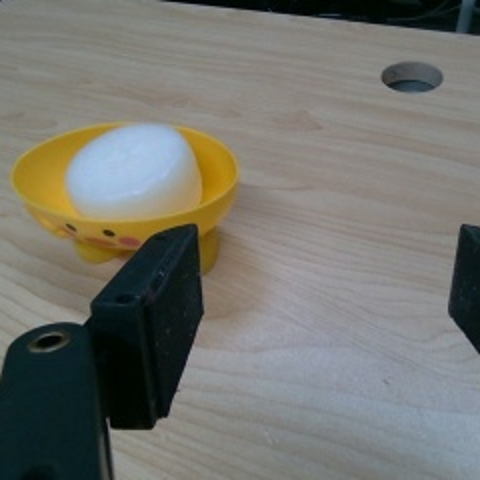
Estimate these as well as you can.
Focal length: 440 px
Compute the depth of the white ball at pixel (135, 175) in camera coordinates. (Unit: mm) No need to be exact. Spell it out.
Two hundred six millimetres

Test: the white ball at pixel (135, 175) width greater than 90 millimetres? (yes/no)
No

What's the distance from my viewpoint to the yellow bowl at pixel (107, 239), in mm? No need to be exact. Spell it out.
Two hundred ten millimetres

